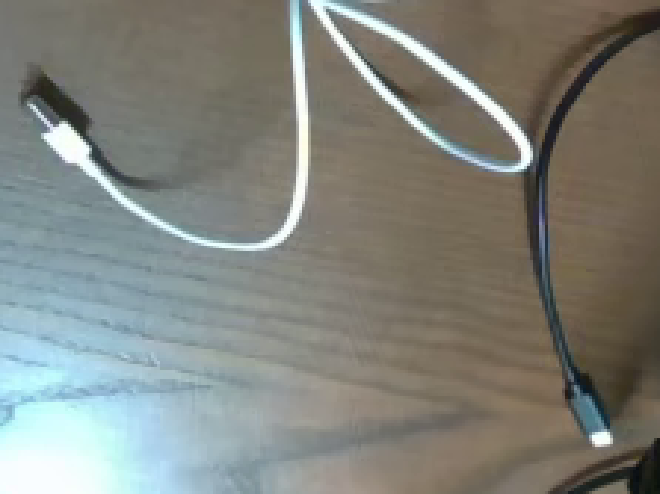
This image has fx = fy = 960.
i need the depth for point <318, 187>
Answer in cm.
Estimated at 35.1 cm.

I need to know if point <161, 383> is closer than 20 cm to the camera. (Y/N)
N

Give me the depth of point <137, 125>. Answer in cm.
It's about 32.3 cm away.

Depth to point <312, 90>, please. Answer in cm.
33.9 cm.

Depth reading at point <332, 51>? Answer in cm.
33.8 cm.

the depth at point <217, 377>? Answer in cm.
About 36.1 cm from the camera.

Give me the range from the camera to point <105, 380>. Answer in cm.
Approximately 34.7 cm.

